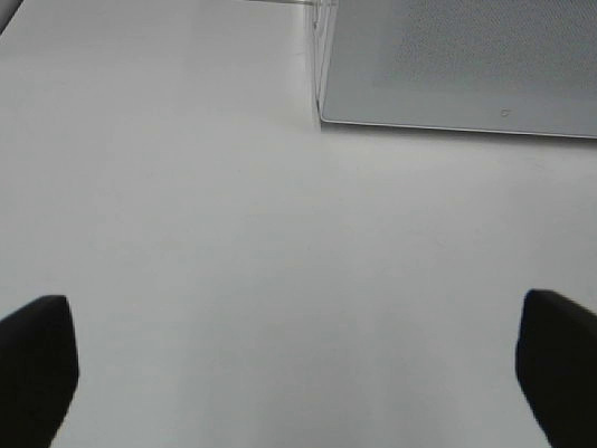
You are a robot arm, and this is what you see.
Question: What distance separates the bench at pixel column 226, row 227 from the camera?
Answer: 449 millimeters

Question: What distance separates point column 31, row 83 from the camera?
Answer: 545 millimeters

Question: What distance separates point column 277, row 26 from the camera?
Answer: 633 millimeters

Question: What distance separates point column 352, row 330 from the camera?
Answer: 400 millimeters

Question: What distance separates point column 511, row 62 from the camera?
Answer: 464 millimeters

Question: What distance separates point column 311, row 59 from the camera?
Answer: 598 millimeters

